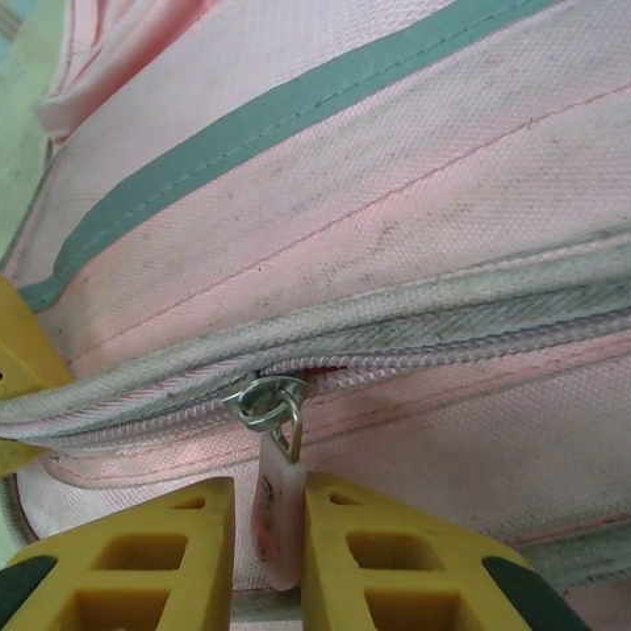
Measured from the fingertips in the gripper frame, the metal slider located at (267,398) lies 0.00 meters left, 0.02 meters up and 0.00 meters forward.
